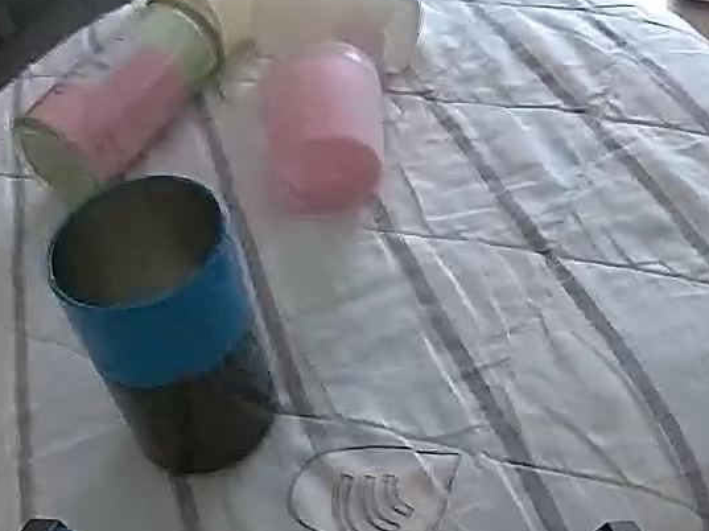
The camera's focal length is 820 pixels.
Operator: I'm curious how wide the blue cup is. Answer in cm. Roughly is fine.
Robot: Roughly 6 cm
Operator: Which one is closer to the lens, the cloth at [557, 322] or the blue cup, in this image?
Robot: The blue cup
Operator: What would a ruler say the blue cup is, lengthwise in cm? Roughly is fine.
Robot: Roughly 12 cm
